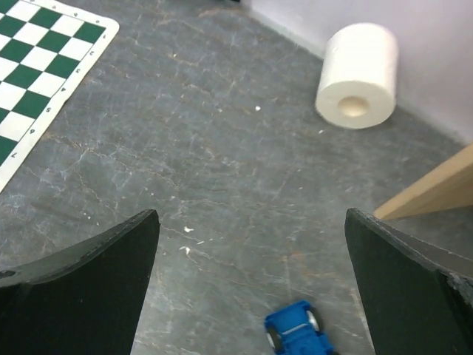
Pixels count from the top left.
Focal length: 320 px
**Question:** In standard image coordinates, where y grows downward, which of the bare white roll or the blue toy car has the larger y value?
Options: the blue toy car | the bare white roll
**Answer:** the blue toy car

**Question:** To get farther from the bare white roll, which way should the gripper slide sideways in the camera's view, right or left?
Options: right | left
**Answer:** left

